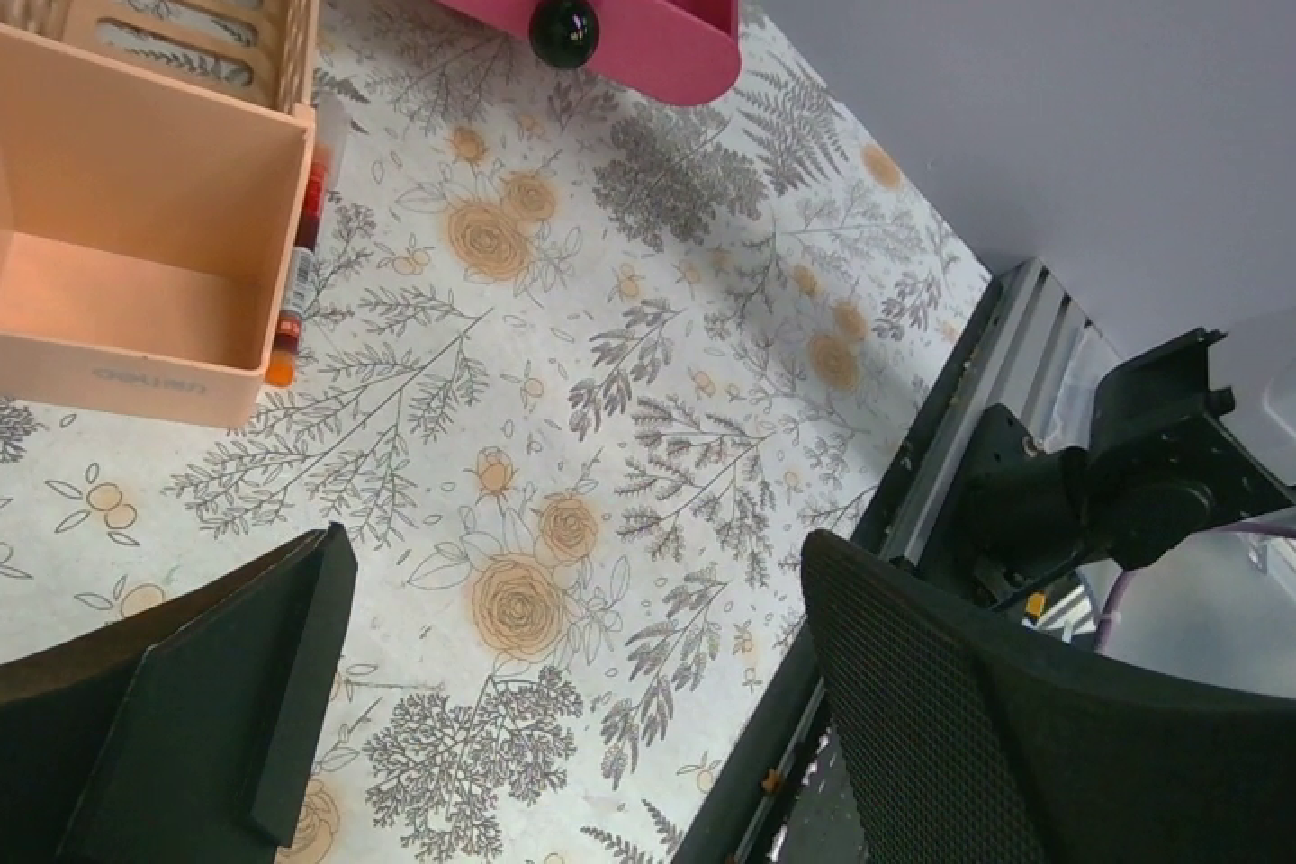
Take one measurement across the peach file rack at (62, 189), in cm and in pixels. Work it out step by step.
Actual size ≈ 10.6 cm
Opposite edges: (82, 47), (82, 405)
Size in the image = 405 - 47 = 358 px
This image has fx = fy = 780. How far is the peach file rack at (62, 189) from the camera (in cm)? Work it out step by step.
Depth = focal length × actual size / size in the image = 780 × 10.6 / 358 = 23.1 cm
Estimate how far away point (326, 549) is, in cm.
13.4
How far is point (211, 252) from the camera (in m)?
0.274
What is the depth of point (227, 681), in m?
0.097
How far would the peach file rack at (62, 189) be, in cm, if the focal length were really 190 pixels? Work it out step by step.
Depth = focal length × actual size / size in the image = 190 × 10.6 / 358 = 5.6 cm
